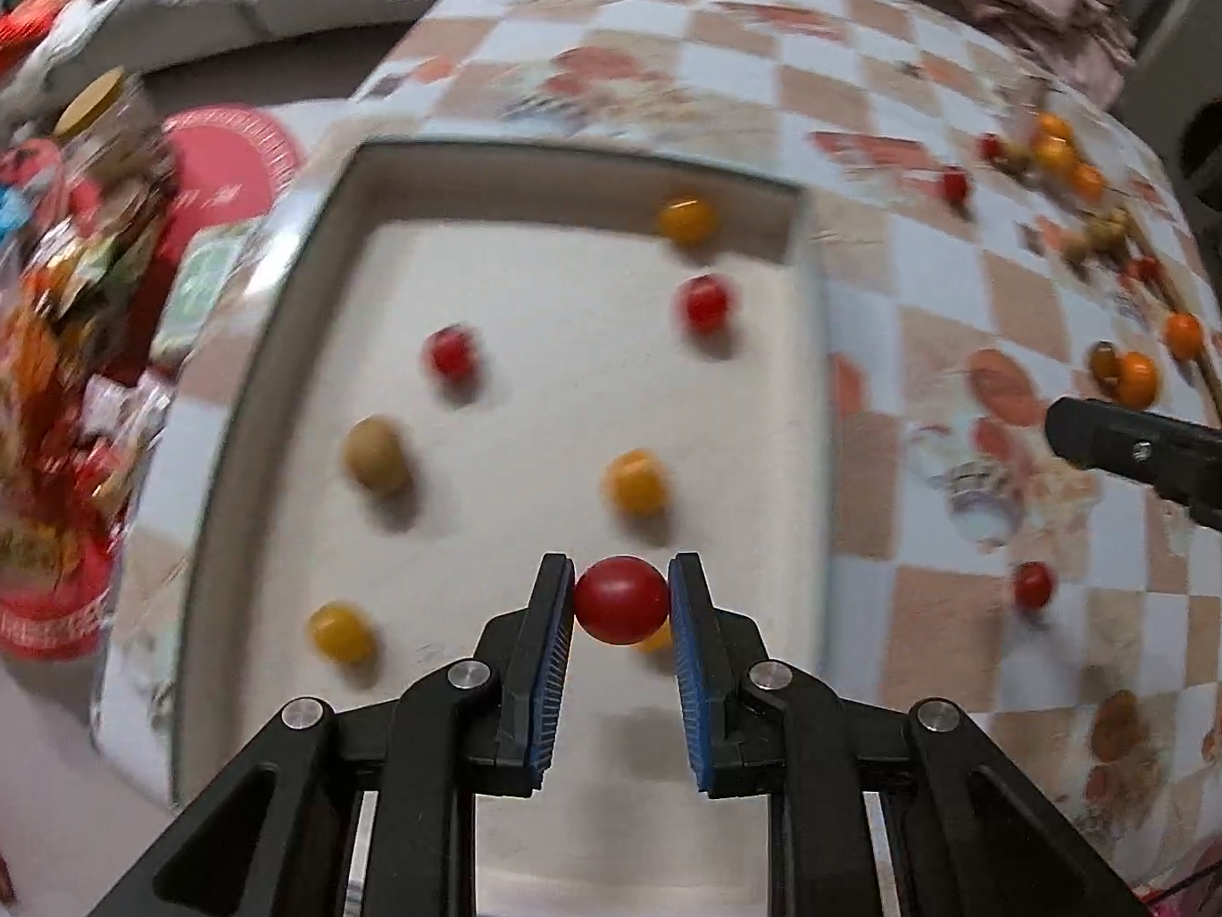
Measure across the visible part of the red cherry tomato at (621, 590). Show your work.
True span ≈ 2.0 cm
Endpoints: (621, 556), (621, 645)
Span in the image = 645 - 556 = 89 px
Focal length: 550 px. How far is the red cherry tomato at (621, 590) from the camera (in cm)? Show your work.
Depth = focal length × true span / span in the image = 550 × 2.0 / 89 = 12.4 cm
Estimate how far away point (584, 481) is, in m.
0.20
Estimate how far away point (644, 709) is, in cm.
16.9
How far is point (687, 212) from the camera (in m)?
0.23
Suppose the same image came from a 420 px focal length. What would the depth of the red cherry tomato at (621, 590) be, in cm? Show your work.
Depth = focal length × true span / span in the image = 420 × 2.0 / 89 = 9.4 cm
